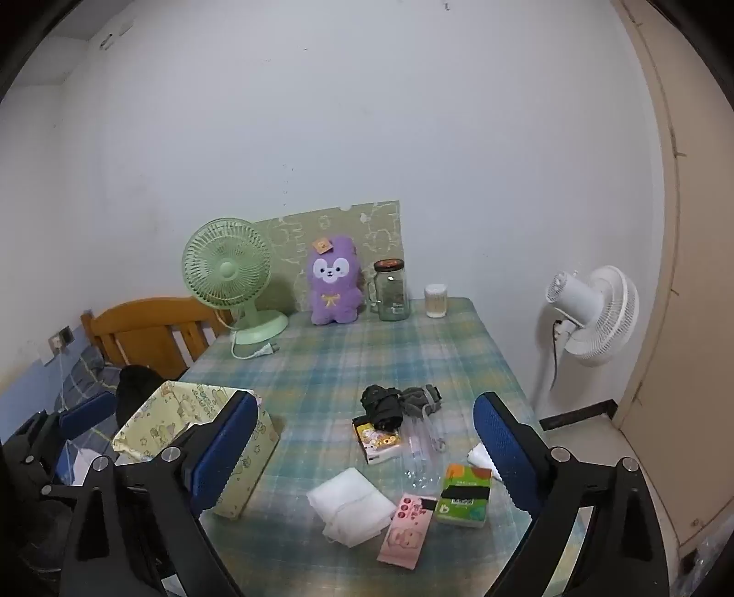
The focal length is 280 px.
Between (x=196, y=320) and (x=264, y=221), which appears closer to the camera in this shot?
(x=264, y=221)

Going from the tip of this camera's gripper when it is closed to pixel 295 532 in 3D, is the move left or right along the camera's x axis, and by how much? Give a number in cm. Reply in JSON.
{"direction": "left", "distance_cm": 8.0}

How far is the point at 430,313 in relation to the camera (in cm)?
68.1

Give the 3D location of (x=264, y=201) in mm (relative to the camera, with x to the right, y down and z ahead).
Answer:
(-274, -312, 694)

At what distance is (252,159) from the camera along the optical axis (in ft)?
2.101

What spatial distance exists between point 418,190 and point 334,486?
66.7cm

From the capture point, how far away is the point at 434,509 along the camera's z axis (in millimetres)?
253

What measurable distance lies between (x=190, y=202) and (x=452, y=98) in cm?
79.8

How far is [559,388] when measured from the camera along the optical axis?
36.29 inches

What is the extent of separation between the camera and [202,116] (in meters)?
0.572

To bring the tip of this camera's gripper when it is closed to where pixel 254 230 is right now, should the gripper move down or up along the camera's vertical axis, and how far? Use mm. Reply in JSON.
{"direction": "up", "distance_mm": 225}

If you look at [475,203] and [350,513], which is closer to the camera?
[350,513]

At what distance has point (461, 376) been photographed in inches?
18.24

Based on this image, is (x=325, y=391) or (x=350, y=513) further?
(x=325, y=391)

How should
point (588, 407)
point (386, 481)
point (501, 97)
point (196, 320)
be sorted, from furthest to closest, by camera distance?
1. point (588, 407)
2. point (196, 320)
3. point (501, 97)
4. point (386, 481)

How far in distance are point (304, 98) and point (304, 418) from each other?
29.33 inches

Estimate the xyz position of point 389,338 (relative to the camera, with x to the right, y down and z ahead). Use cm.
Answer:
(5.3, 4.9, 61.9)

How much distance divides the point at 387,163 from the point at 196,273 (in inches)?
20.91

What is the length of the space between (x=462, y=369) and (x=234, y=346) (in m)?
0.545

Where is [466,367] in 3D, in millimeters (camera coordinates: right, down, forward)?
(185, 93, 486)

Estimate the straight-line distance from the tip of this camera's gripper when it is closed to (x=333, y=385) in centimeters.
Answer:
37.9

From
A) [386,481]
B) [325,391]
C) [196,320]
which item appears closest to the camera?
[386,481]

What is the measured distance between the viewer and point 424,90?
54.2 cm

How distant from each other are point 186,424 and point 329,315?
425mm

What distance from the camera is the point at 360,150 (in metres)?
0.629

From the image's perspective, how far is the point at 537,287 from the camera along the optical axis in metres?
0.751

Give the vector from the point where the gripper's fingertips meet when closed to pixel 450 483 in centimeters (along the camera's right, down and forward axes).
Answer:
(9.3, 14.8, 13.4)
